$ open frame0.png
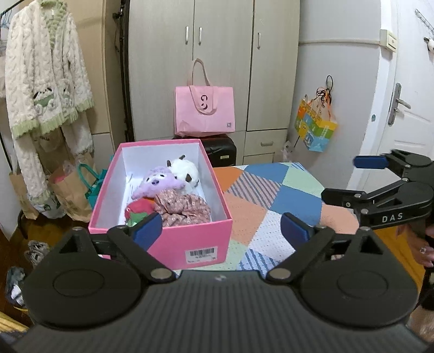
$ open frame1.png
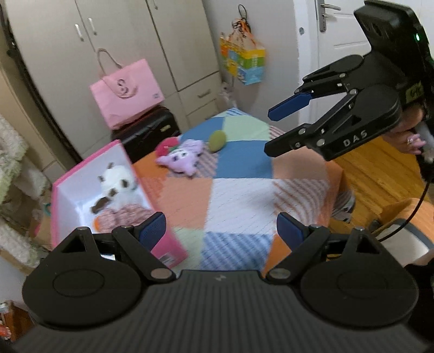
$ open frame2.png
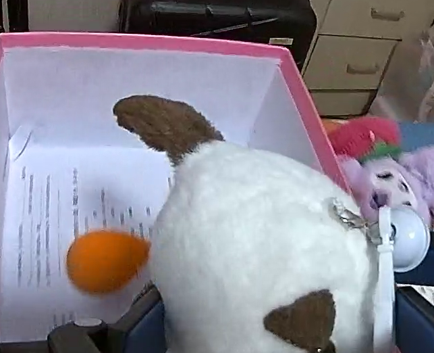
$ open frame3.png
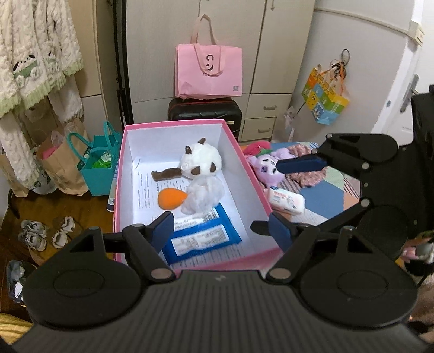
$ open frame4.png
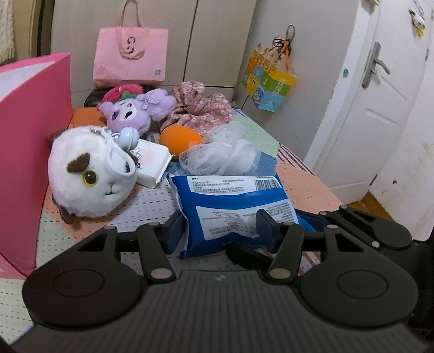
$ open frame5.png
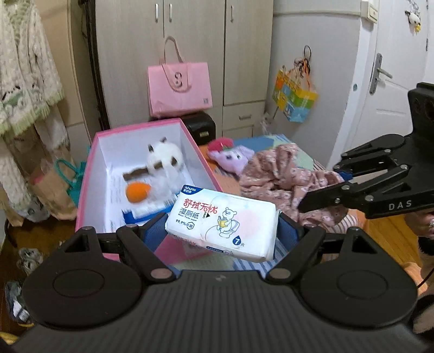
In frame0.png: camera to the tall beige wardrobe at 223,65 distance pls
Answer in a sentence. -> Measured from the camera, the tall beige wardrobe at 223,65 is 102.7 cm away.
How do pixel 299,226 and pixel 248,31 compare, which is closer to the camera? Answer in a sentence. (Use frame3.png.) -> In the comparison between pixel 299,226 and pixel 248,31, the closer to the camera is pixel 299,226.
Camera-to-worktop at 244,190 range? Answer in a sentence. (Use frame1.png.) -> The worktop at 244,190 has a depth from the camera of 38.8 cm.
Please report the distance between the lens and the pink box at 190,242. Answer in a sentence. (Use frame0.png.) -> Looking through the camera, the pink box at 190,242 is about 26.4 cm away.
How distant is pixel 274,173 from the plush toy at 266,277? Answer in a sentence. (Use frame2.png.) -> Measured point to point, the plush toy at 266,277 and pixel 274,173 are 3.1 cm apart.
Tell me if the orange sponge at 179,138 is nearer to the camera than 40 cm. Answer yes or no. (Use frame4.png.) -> Yes
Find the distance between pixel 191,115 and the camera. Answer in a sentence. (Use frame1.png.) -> The range from the camera to pixel 191,115 is 131.5 cm.
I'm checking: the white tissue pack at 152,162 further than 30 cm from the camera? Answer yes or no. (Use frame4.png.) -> No
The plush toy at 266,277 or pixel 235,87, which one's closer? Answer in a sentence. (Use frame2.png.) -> Of pixel 235,87 and the plush toy at 266,277, the camera is closer to the plush toy at 266,277.
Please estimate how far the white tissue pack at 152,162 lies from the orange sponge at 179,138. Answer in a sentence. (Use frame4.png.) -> Going straight from the white tissue pack at 152,162 to the orange sponge at 179,138 covers 4.3 cm.
